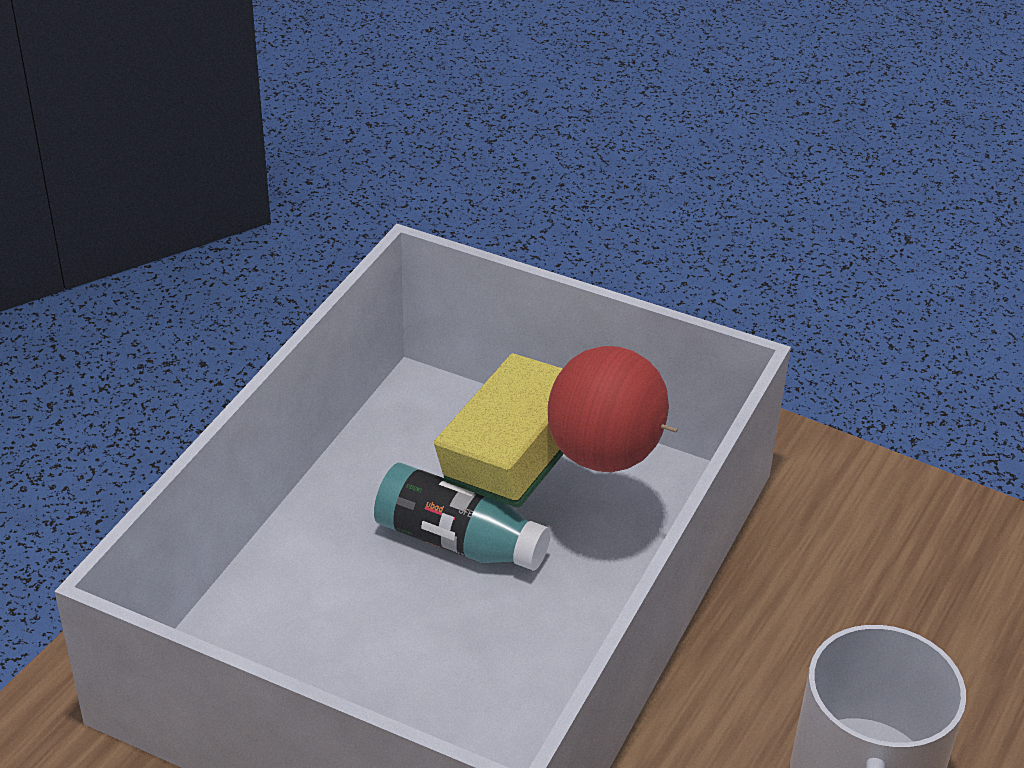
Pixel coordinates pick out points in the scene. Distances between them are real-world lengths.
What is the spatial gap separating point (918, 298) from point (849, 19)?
0.844 metres

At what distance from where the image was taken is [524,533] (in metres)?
1.148

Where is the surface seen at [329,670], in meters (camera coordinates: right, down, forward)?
(-0.115, 0.180, 1.104)

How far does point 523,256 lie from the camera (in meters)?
2.714

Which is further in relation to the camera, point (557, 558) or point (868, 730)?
point (557, 558)

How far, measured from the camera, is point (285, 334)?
2.559 metres

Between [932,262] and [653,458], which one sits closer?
[653,458]

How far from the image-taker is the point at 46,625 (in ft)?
6.994

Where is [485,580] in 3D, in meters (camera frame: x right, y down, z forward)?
(-0.018, 0.130, 1.165)

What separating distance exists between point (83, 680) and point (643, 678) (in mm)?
335

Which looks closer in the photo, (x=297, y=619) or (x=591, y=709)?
(x=591, y=709)

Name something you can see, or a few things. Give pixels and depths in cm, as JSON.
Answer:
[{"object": "bottle", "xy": [458, 519], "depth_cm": 115.3}]

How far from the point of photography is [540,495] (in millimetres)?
1226

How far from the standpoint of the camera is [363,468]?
1.243 metres

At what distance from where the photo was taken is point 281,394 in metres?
1.163

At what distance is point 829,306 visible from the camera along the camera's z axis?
2.636 metres

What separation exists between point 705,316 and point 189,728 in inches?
66.55

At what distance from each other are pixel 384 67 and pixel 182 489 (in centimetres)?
214.2
